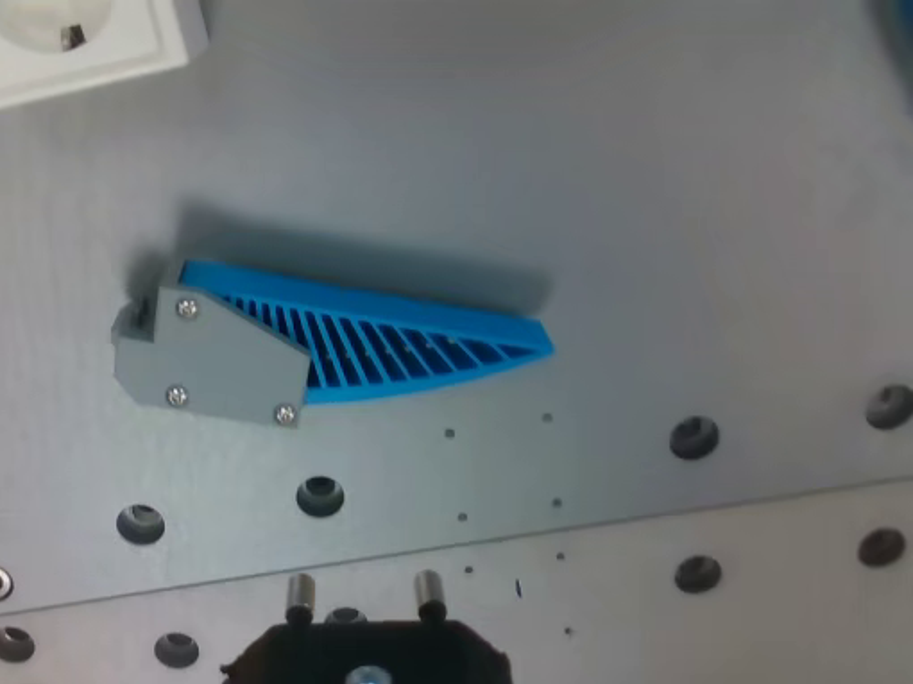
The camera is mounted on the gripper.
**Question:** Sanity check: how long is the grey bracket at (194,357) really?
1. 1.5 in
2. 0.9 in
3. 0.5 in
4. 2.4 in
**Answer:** 4

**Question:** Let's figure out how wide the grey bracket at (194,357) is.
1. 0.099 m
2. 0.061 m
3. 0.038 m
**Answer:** 3

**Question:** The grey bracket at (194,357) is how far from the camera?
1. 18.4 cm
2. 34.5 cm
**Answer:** 2

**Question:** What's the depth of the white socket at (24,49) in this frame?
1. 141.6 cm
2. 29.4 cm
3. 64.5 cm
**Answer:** 2

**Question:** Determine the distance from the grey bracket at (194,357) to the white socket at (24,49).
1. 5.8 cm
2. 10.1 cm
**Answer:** 2

